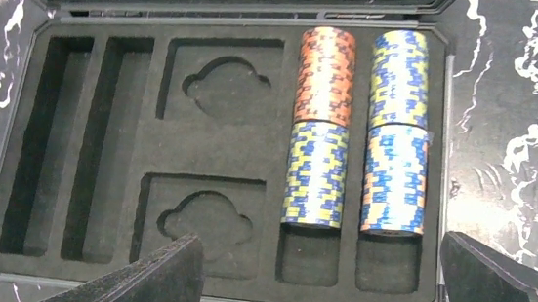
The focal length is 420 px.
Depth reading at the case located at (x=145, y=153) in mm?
301
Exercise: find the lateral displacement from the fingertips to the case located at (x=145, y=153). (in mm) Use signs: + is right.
-127
